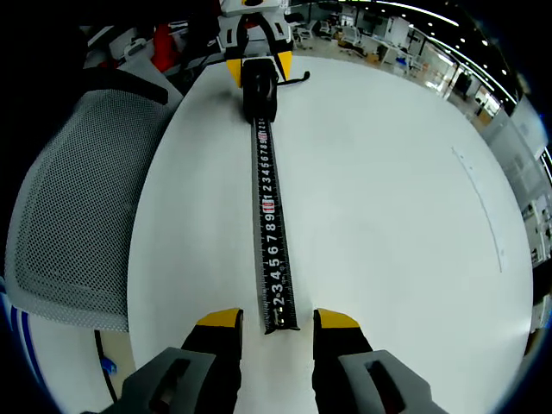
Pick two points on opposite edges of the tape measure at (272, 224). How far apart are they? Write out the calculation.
True span ~ 2.6 cm
Edges: (255, 227), (284, 223)
Span in the image = sqrt((284 - 255)**2 + (227 - 223)**2) = 29 px
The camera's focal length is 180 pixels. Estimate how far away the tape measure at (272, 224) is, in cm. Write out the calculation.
Distance from the camera = focal length * true span / span in the image = 180 * 2.6 / 29 = 16.1 cm
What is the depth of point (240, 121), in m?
0.235
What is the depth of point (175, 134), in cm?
23.0
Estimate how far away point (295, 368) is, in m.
0.116
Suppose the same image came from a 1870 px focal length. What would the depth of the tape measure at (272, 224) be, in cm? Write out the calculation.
Distance from the camera = focal length * true span / span in the image = 1870 * 2.6 / 29 = 167.7 cm
